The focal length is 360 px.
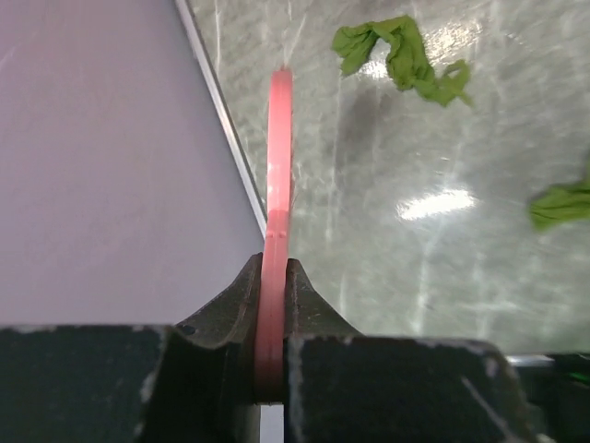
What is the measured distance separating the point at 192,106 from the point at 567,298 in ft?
1.297

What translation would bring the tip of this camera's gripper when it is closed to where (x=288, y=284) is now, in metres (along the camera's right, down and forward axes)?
(0.004, 0.001, -0.040)

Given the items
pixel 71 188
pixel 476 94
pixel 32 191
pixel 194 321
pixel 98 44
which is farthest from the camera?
pixel 98 44

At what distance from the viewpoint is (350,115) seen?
1.057 ft

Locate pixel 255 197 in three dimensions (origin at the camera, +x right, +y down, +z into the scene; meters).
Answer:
(-0.042, -0.029, 0.397)

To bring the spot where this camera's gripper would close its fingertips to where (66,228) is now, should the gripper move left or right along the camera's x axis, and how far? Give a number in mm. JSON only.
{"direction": "left", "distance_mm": 152}

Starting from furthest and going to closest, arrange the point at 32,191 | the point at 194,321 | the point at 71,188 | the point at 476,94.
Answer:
the point at 476,94
the point at 71,188
the point at 32,191
the point at 194,321

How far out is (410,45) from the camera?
275 millimetres

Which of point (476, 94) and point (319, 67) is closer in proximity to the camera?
point (476, 94)

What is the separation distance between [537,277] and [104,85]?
397mm

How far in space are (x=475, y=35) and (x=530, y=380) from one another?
30.0cm

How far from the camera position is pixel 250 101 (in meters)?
0.358

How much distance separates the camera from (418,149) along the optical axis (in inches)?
12.10

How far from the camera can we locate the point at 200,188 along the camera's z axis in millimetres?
371

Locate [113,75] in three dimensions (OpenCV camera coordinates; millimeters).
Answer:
(-155, -128, 308)

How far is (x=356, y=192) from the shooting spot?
0.343 meters

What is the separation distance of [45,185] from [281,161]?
0.188 metres

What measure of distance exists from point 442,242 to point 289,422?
32.4 centimetres

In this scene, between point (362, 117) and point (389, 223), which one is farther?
point (389, 223)

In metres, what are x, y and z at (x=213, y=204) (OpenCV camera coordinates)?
(-0.085, -0.021, 0.384)

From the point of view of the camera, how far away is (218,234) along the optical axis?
381 mm

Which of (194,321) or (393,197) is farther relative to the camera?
(393,197)

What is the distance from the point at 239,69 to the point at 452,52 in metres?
0.192

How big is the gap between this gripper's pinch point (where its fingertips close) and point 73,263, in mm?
177

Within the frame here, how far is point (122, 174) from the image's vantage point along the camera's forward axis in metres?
0.295

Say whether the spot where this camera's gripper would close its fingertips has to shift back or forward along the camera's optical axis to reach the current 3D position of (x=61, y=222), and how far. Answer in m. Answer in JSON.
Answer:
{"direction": "forward", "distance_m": 0.097}

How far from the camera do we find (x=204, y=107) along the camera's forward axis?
1.322 feet
